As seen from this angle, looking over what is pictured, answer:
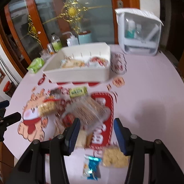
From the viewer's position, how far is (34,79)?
502 millimetres

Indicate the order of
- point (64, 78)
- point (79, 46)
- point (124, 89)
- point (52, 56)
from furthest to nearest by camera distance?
point (52, 56) → point (79, 46) → point (64, 78) → point (124, 89)

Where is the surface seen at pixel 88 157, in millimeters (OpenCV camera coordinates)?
(-14, 190, 197)

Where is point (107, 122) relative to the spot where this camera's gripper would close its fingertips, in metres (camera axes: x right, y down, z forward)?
(0.041, 0.052, 0.137)

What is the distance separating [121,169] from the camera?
163 mm

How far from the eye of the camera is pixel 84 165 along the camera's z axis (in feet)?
0.618

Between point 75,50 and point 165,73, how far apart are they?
55.6cm

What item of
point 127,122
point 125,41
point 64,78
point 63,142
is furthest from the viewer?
point 125,41

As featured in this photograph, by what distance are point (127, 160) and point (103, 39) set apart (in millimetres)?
767

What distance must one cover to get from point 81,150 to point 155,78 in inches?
17.47

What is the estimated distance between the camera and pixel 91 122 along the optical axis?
0.771ft

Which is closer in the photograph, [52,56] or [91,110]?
[91,110]

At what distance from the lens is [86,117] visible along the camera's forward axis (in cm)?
23.9

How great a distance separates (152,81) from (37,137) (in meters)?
0.555

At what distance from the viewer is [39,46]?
0.745m

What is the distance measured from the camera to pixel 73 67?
16.16 inches

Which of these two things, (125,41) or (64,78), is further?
(125,41)

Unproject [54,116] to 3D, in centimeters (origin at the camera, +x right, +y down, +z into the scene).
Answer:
(-14.6, 9.5, 30.6)

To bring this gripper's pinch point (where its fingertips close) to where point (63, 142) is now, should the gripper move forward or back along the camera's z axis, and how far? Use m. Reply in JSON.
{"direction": "back", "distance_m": 0.055}

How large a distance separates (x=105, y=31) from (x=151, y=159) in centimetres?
74.7

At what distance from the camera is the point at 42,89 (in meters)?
0.415

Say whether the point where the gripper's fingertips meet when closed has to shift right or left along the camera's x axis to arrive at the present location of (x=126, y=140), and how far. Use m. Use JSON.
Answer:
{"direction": "right", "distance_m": 0.025}

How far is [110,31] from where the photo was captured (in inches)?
21.69

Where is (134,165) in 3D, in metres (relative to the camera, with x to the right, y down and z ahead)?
(0.028, 0.050, 0.037)

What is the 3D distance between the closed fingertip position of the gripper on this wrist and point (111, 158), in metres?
0.138

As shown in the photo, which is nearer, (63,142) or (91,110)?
(63,142)

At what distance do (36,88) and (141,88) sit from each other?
547 mm
